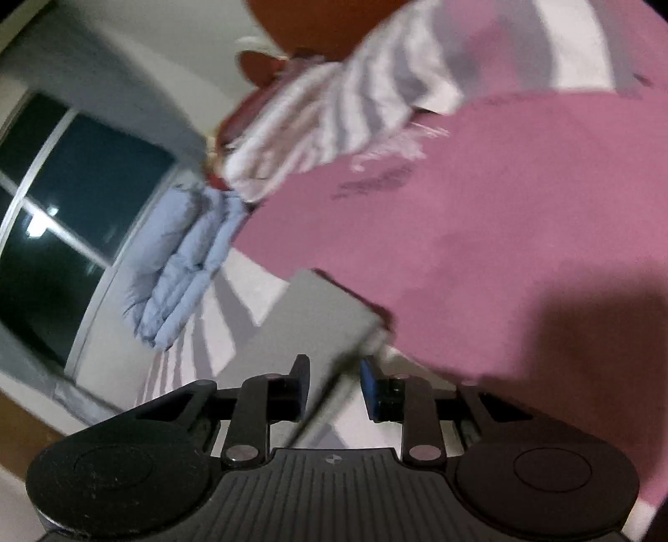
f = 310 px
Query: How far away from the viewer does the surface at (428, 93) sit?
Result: 12.7 in
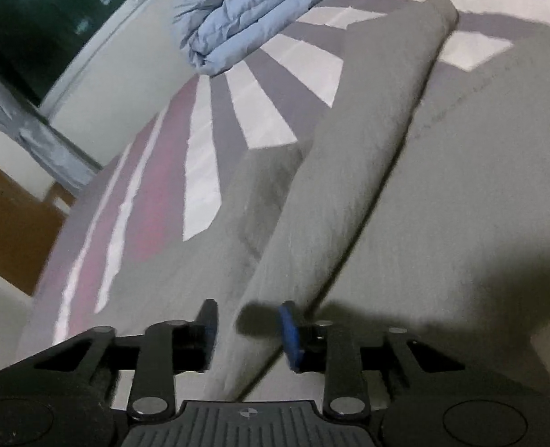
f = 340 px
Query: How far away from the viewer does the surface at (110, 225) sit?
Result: 24.4 in
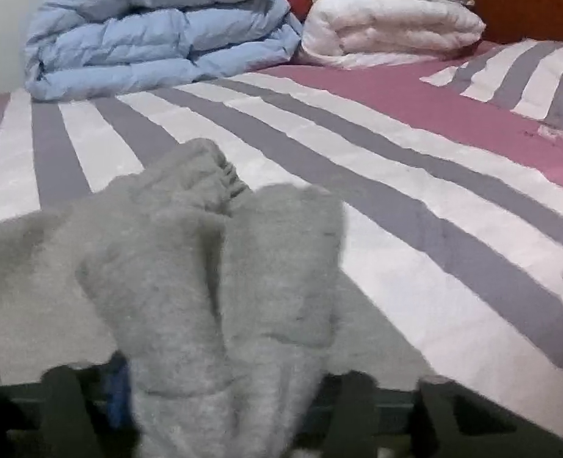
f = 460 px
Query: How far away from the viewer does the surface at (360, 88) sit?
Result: 26.7 in
